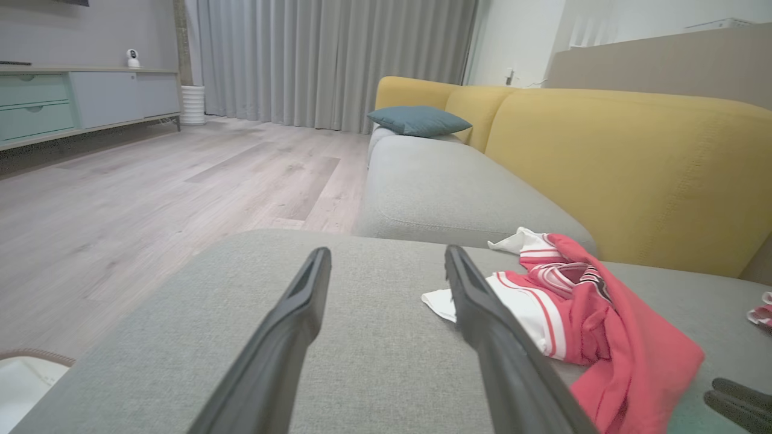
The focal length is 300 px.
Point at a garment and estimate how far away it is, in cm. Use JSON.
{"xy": [603, 326], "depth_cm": 26.3}
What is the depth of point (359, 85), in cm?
345.0
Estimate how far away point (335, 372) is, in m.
0.242
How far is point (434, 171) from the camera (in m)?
0.907
